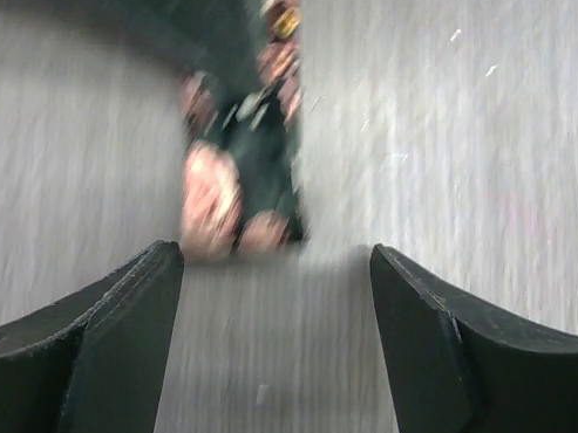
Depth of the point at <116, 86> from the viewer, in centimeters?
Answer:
About 15.8 cm from the camera.
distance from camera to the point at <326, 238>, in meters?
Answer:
The depth is 0.157 m.
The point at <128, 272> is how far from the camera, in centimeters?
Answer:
The point at <128, 272> sits about 11.5 cm away.
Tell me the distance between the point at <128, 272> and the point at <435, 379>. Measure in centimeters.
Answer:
7.5 cm or so.
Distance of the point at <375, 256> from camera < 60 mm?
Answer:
No.
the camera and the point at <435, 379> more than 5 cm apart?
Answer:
Yes.
